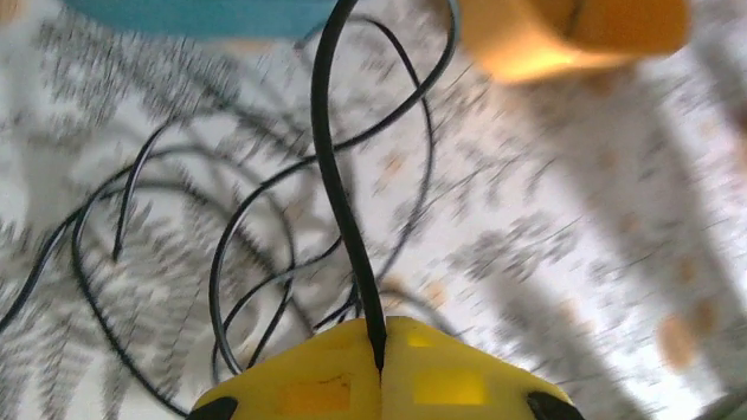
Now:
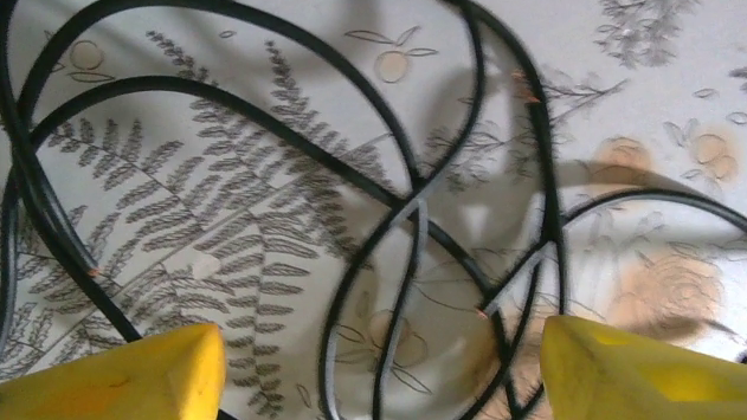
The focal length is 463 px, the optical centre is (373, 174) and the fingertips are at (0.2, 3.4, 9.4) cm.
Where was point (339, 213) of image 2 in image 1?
[244, 279]
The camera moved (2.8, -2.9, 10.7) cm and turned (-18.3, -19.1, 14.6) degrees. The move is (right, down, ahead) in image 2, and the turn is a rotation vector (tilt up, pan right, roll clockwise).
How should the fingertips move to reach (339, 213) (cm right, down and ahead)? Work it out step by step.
In image 1: (244, 279)
Lens distortion: small
With the camera's turn undone = (244, 279) rotated by (18.3, 19.1, -14.6) degrees = (413, 137)
Parallax in y = 137 − 213 = -76 px
Pixels from centre = 137 − 174 = -37 px
Depth = (focal length × move down − pixels from centre × move ahead) / parallax = (463 × (-2.9) − (-37) × 10.7) / (-76) = (-1342.7 − (-395.9)) / (-76) = -946.8 / (-76) = 12.5 cm
Right of the camera = (x − centre x) × depth / focal length = (339 − 373) × 12.5 / 463 = -0.9 cm
Down from the camera = (y − centre y) × depth / focal length = (213 − 174) × 12.5 / 463 = 1.1 cm
From the fingertips = (right, down, depth) − fingertips = (-0.9, 1.1, 12.5) − (0.2, 3.4, 9.4) = (-1.1, -2.3, 3.1) cm
Would the fingertips close on that exact spot? no
